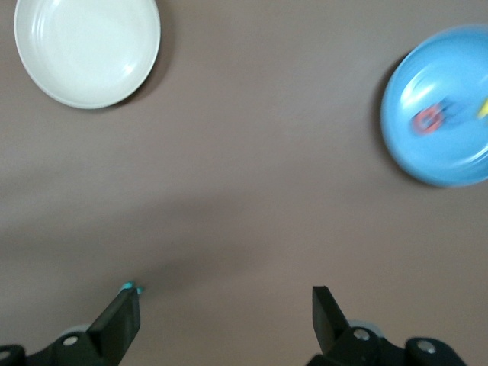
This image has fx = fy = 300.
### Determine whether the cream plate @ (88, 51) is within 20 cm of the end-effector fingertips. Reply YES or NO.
NO

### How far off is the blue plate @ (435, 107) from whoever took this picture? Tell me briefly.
The depth of the blue plate @ (435, 107) is 39.6 cm.

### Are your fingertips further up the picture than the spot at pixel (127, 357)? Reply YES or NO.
YES.

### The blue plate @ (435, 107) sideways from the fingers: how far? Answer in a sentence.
To line the gripper up with the blue plate @ (435, 107), it needs to move 27.0 cm right.

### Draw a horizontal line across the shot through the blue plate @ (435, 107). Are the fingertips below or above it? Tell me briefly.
In the shot, the fingertips are below the blue plate @ (435, 107).

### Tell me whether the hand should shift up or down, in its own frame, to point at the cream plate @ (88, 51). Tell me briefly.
Shift up.

